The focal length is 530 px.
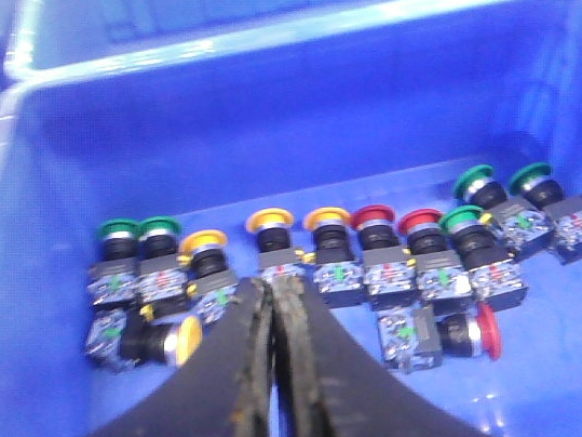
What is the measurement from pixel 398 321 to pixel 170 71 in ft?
0.778

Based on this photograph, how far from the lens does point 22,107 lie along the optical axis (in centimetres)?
35.0

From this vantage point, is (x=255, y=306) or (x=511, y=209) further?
(x=511, y=209)

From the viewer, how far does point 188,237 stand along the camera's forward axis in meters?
0.420

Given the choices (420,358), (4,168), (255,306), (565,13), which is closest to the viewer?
(255,306)

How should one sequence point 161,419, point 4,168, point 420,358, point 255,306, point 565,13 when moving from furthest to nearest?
point 565,13
point 420,358
point 4,168
point 255,306
point 161,419

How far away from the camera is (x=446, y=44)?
0.400 m

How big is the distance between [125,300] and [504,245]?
11.42 inches

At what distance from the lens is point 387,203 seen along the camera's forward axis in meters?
0.472

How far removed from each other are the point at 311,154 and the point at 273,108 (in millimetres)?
62

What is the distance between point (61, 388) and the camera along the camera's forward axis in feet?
1.087

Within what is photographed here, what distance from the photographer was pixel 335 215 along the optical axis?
0.430m

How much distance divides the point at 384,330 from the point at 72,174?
25.9cm

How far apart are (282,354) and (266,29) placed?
32.4 centimetres

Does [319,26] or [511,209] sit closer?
[319,26]

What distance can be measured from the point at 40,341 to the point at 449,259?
11.14 inches

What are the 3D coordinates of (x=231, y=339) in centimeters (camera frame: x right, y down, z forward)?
(-1.0, 2.0, 9.1)

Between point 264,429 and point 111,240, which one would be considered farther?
point 111,240

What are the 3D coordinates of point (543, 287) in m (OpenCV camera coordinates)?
(0.189, 0.051, 0.411)

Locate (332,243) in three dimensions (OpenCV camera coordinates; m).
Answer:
(0.032, 0.020, 0.418)

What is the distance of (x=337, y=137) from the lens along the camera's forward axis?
1.463 feet

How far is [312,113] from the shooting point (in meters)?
0.420

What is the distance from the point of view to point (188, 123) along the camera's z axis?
15.86 inches
